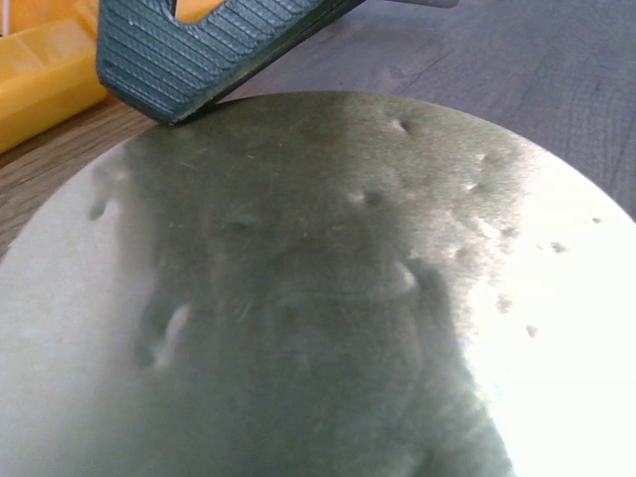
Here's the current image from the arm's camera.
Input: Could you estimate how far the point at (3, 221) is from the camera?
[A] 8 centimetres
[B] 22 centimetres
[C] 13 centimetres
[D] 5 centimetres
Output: [C]
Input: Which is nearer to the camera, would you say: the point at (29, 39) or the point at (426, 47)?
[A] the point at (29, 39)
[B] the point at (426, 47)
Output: [A]
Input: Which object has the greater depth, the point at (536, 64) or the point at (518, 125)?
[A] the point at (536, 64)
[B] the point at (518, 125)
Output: [A]
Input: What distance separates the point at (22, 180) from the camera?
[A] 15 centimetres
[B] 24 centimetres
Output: [A]
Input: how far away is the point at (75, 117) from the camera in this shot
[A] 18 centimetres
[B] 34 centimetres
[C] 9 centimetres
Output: [A]
